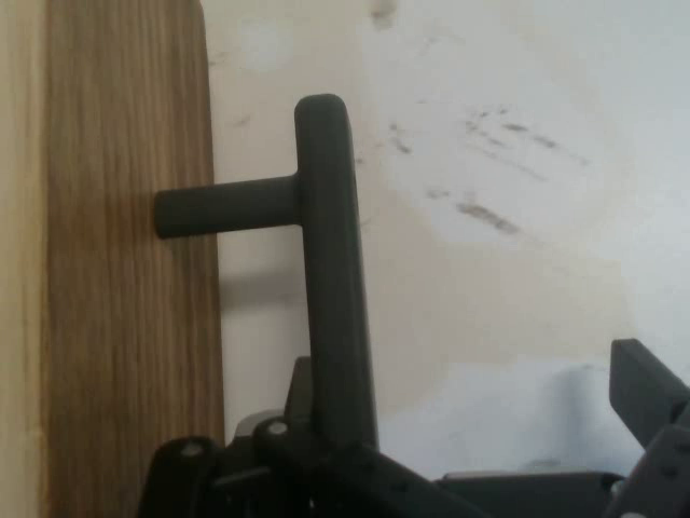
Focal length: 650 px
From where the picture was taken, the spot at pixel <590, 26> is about 0.25 m away.
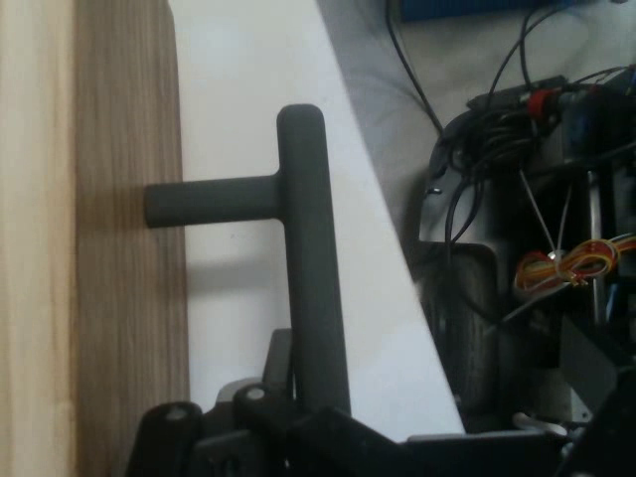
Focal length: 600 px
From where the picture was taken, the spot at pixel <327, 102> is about 0.26 m away.
